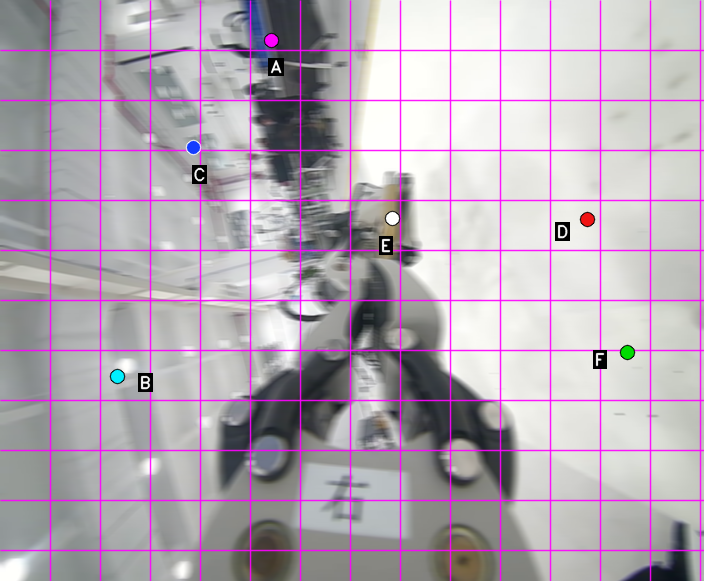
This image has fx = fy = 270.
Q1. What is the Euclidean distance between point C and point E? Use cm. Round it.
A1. 690 centimetres

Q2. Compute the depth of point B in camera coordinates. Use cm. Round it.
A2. 295 centimetres

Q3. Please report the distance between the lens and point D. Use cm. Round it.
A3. 16 centimetres

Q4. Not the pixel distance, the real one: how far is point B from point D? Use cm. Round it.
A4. 422 centimetres

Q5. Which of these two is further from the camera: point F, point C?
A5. point C

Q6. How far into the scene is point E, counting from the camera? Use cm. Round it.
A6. 18 centimetres

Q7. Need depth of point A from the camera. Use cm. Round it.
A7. 248 centimetres

